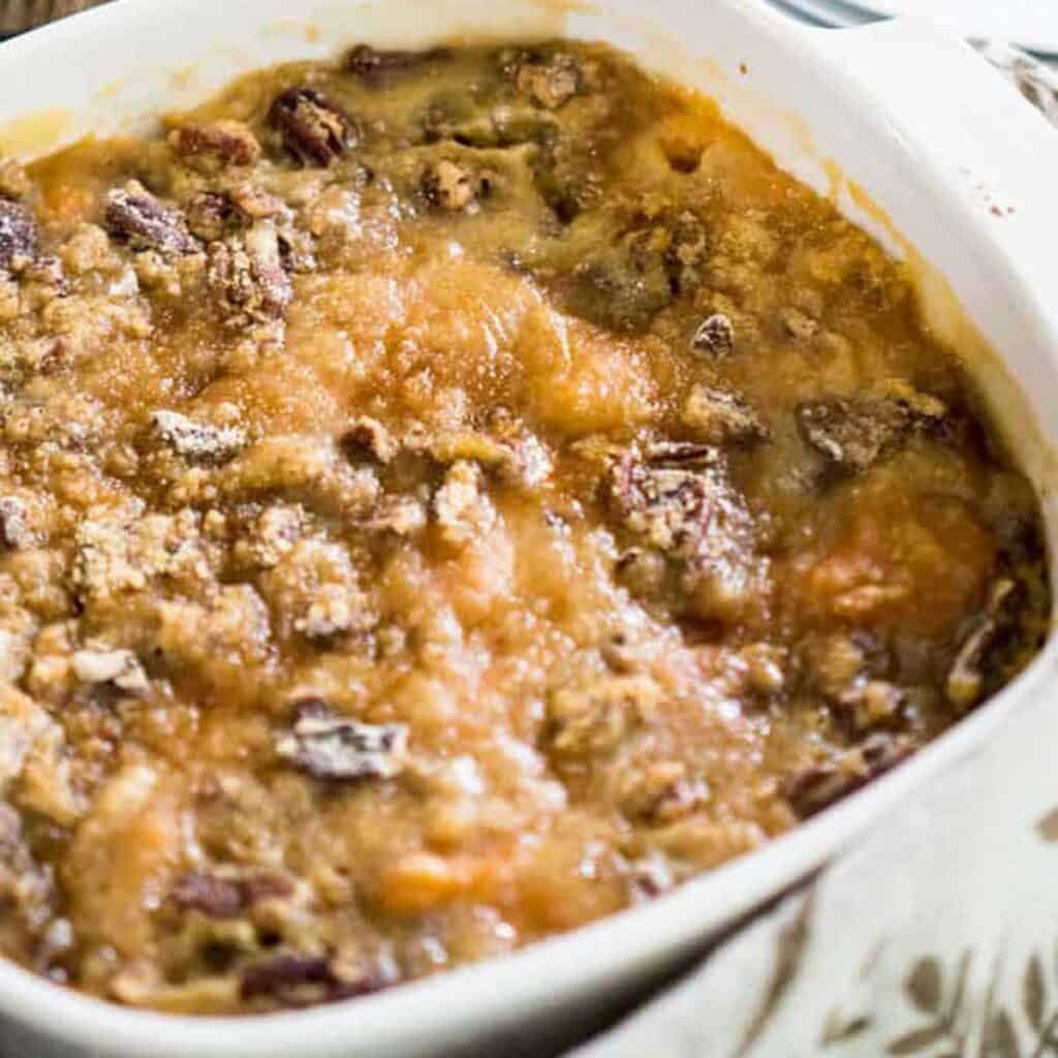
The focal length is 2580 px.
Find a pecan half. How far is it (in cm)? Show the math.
Position in the image: (866, 426)
Edge pixels: (804, 437), (945, 410)
Size in the image = √((945 − 804)² + (437 − 410)²) = 144 px
Physical size ≈ 2.4 cm
Depth = focal length × physical size / size in the image = 2580 × 2.4 / 144 = 43.0 cm
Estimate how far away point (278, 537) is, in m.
0.417
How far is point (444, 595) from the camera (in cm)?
41.0
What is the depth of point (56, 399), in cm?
44.0
